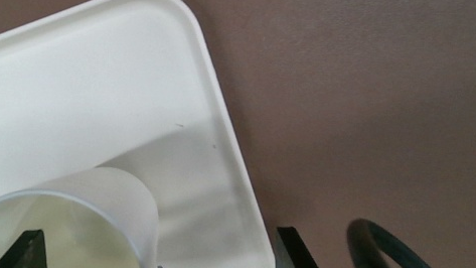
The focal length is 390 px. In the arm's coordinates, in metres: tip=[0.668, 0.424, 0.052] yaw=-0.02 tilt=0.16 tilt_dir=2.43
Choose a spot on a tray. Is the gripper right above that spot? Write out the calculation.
Tray: pixel (106, 83)
Spot straight below the gripper: (176, 199)
Error right in the image ~ -0.038 m
Error up in the image ~ 0.064 m
Image right, in the arm's axes = (cos(yaw), sin(yaw)) = (cos(-0.02), sin(-0.02)) = (1.000, -0.020)
Image up, in the arm's axes = (-sin(yaw), cos(yaw)) = (0.020, 1.000)
Move = error right * image right + error up * image up = -0.038 * (1.000, -0.020) + 0.064 * (0.020, 1.000) = (-0.037, 0.065) m
Target = tip + move = (0.668, 0.424) + (-0.037, 0.065) = (0.631, 0.489) m
Length of the move = sqrt((-0.037)**2 + 0.065**2) = 0.075 m
Lined up (within 0.02 m)? 0.075 >= 0.02, so no
